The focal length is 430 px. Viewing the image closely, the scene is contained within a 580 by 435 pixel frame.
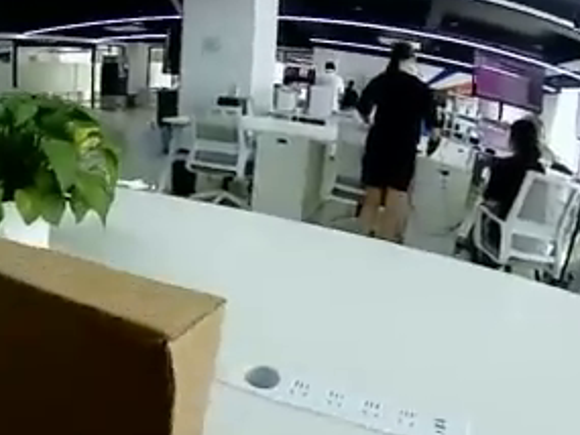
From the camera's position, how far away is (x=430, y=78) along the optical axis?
5.960 m

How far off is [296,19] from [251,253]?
5.923 metres

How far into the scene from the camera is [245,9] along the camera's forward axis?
505.3 cm

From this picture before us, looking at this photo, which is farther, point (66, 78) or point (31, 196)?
point (66, 78)

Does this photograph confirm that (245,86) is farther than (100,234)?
Yes

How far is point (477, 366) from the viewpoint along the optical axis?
53.8cm

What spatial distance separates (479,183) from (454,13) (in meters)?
3.611

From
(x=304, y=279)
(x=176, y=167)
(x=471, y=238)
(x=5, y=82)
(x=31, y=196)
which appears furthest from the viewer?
(x=5, y=82)

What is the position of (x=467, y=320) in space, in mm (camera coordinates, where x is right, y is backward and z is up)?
(305, -665, -158)

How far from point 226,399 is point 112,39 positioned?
6.083m

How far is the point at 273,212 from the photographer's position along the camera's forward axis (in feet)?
10.513

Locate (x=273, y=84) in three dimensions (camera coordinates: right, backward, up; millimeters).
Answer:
(-159, -5815, 1855)

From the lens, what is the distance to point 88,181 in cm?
57.6

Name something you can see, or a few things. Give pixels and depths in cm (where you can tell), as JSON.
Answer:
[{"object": "raised lid", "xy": [9, 342]}, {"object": "table power strip", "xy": [355, 403], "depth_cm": 43.8}]

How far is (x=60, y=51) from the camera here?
507.8cm

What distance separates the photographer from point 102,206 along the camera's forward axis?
591mm

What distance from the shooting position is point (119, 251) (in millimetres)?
723

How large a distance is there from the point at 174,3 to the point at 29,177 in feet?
18.454
